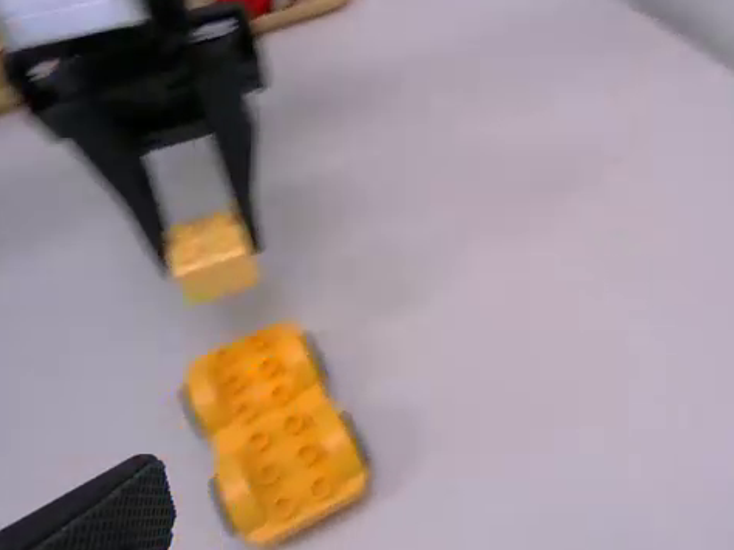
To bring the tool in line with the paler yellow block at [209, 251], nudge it left.
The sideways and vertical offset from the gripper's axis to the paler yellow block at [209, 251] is 10.4 cm left and 3.3 cm down.
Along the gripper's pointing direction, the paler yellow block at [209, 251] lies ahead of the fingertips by 15.8 cm.
